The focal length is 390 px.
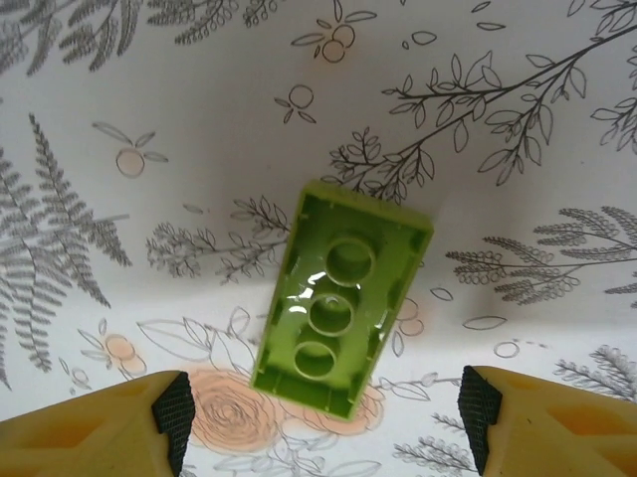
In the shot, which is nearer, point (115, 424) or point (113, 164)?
point (115, 424)

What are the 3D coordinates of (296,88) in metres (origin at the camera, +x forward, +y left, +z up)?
(0.094, 0.006, 0.036)

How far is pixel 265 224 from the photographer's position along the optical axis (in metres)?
0.109

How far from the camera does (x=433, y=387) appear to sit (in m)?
0.120

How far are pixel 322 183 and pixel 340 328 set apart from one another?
38 millimetres

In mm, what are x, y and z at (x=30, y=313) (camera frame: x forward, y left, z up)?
(135, 102, -27)

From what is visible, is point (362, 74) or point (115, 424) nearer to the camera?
point (115, 424)

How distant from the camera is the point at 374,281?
0.099 m

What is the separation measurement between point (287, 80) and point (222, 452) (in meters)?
0.133

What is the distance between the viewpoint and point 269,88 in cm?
9.5

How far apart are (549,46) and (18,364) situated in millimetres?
197

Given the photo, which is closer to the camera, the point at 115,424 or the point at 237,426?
the point at 115,424

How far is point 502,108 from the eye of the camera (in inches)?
3.49

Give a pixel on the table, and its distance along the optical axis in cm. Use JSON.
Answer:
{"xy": [199, 118], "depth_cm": 10.1}

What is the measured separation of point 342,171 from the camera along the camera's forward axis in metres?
0.100

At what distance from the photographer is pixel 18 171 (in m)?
0.115

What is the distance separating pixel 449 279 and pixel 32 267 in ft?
0.435

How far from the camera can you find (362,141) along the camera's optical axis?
0.316 feet
